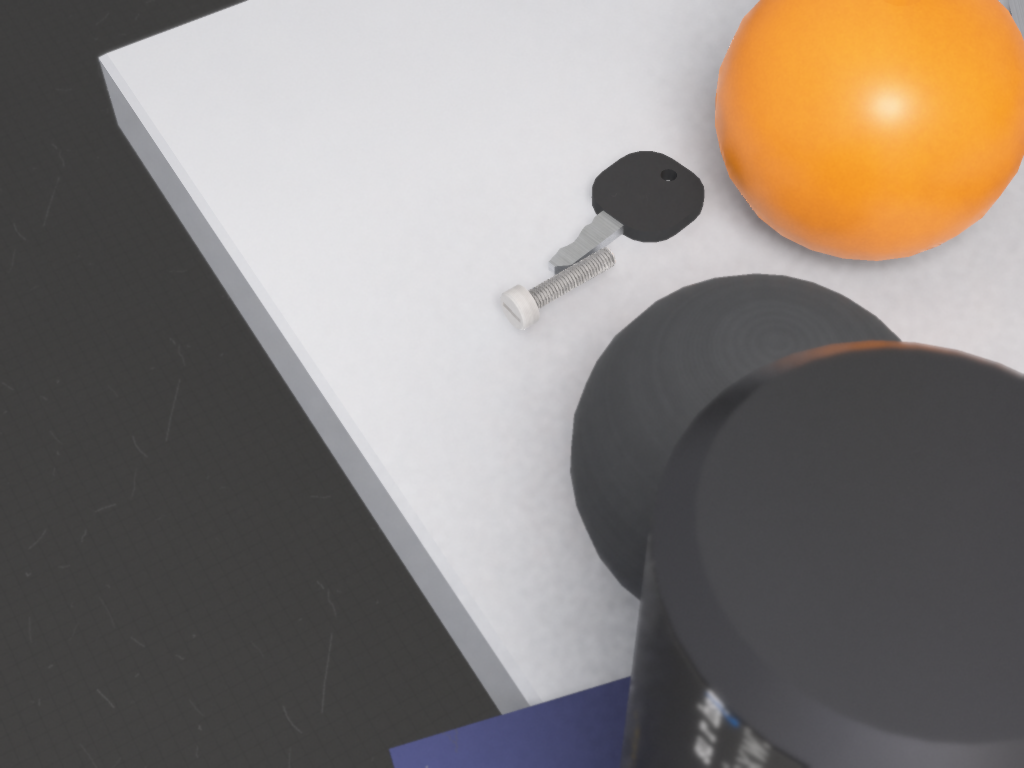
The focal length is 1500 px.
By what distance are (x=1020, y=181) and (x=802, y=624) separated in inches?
9.98

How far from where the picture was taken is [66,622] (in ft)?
3.276

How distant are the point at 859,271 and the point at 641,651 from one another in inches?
7.96

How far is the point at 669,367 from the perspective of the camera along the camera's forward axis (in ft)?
0.818

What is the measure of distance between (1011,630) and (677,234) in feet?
0.729

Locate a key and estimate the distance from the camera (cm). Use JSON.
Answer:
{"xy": [636, 205], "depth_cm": 35.4}

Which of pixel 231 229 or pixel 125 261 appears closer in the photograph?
pixel 231 229

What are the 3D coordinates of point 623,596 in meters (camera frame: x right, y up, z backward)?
(0.022, -0.042, -0.295)

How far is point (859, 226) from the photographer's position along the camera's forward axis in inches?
12.41

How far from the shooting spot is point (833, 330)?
0.250 m

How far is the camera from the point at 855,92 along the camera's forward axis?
301mm

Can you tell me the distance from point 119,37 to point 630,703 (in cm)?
128.2

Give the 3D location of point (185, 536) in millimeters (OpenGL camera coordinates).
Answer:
(-226, -106, -1038)

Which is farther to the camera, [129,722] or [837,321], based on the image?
[129,722]

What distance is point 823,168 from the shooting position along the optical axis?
1.011 ft

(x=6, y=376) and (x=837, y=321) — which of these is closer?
(x=837, y=321)

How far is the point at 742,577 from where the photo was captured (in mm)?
143

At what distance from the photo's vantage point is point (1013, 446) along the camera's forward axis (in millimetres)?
152
